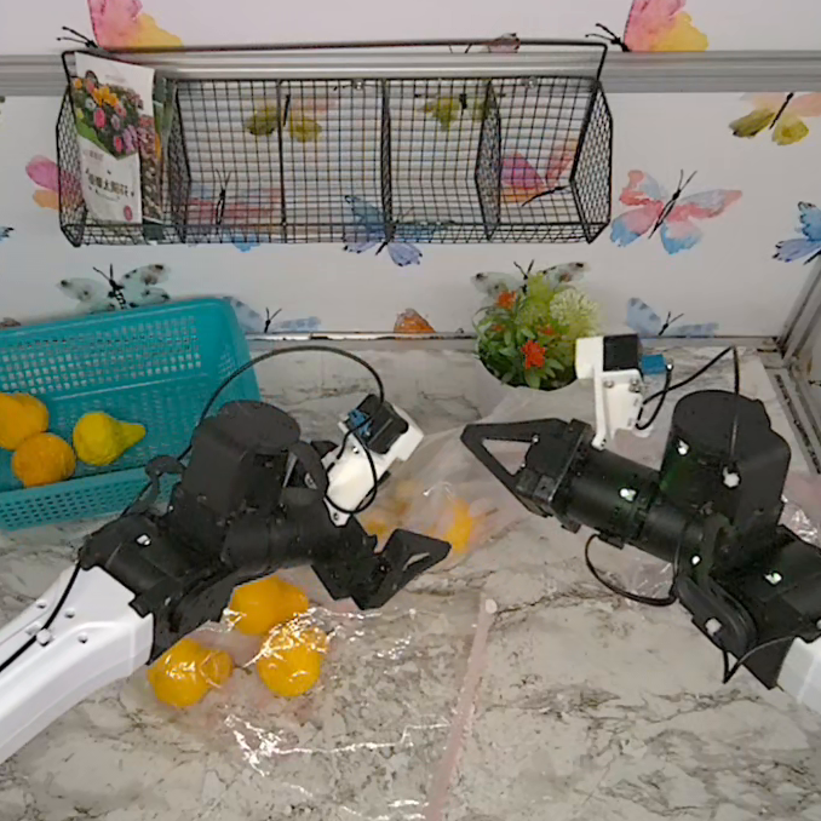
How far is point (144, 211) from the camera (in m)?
0.930
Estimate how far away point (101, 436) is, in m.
1.067
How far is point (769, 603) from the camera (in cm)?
54.2
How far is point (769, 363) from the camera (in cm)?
123.5
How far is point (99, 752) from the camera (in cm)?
89.0
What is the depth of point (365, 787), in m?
0.866
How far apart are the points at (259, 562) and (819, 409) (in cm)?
93.1
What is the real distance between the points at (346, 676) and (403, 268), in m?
0.543
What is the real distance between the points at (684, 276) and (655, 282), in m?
0.039
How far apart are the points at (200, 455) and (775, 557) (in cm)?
37.8
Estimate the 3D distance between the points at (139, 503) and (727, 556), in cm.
38.6
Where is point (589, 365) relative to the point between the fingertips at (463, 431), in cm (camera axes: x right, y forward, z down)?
8.6, -4.4, -4.9
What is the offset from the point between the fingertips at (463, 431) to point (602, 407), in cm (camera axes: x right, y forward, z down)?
9.2, -5.7, -1.8
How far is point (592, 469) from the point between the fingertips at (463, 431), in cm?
11.3
